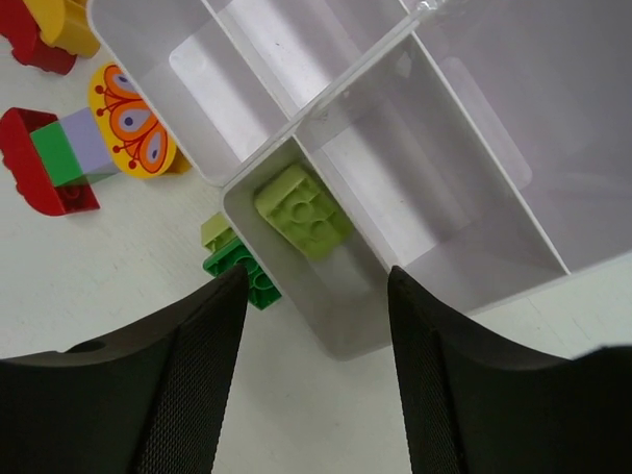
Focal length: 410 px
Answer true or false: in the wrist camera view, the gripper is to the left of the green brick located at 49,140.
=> false
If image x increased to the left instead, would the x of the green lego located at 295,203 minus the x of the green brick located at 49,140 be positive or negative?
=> negative
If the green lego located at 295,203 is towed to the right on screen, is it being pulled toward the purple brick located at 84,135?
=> no
